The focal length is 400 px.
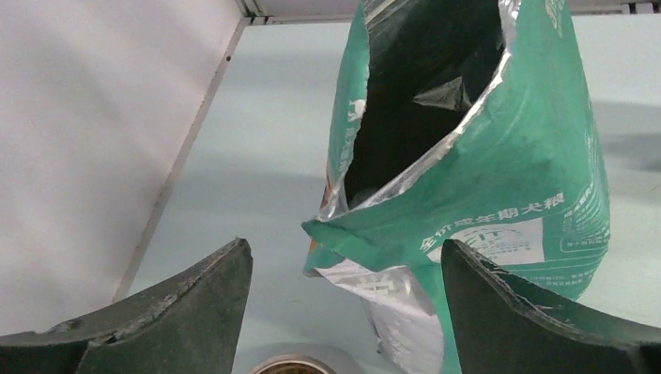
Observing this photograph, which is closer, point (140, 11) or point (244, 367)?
point (244, 367)

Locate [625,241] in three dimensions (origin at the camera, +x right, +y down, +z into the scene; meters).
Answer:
(0.320, 0.059, 0.419)

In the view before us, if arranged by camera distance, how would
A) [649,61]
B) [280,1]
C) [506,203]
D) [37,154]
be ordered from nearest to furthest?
1. [506,203]
2. [37,154]
3. [649,61]
4. [280,1]

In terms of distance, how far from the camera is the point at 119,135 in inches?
21.79

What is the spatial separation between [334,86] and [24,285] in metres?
0.468

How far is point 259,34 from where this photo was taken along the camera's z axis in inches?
29.34

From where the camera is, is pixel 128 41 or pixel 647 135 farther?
pixel 128 41

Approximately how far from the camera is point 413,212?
0.151 meters

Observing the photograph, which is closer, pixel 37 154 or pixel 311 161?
pixel 37 154

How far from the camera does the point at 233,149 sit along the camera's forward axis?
625mm

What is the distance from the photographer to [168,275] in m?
0.545

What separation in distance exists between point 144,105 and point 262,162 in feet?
0.607

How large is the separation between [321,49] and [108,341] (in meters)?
0.672

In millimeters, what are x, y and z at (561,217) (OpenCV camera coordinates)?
(102, 13, 172)

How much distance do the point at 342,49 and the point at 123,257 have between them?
45.9 centimetres

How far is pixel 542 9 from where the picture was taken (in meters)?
0.161

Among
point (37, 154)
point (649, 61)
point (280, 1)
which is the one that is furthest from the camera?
point (280, 1)

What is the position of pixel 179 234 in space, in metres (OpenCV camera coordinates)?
(-0.211, 0.067, 0.573)

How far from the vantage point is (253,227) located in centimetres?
54.8

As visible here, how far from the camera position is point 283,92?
0.657 metres

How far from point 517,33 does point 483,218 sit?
0.072 meters

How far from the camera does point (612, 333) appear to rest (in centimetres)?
6.2

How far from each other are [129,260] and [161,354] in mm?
557
